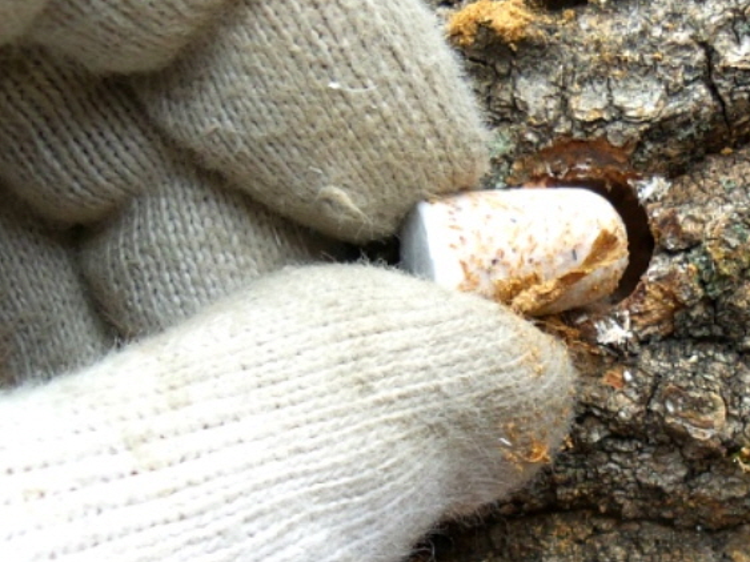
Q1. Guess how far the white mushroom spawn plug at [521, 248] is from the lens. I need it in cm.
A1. roughly 16.8 cm

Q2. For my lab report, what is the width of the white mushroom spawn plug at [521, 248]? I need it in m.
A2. roughly 0.012 m

